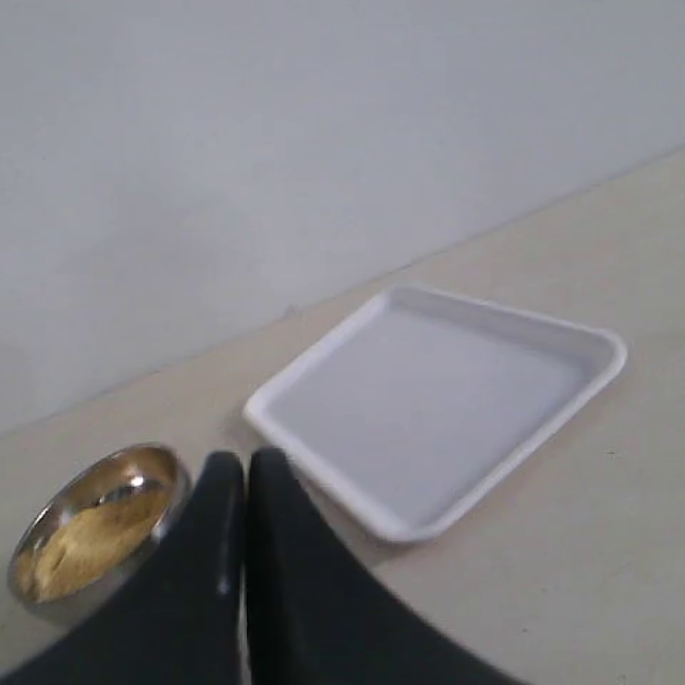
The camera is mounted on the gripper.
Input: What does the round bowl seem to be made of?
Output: Shiny metal
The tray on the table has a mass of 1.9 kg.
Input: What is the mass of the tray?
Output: 1.9 kg
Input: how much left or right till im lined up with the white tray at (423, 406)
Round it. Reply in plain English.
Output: About 5 inches to the right.
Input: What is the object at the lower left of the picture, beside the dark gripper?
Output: A round bowl
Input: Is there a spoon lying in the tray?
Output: No, the tray is empty
